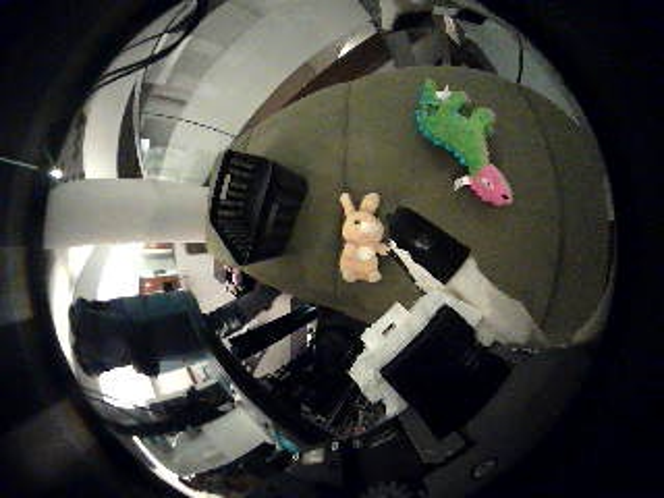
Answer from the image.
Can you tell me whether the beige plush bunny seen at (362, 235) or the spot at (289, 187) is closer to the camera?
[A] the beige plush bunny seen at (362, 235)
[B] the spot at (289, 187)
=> [A] the beige plush bunny seen at (362, 235)
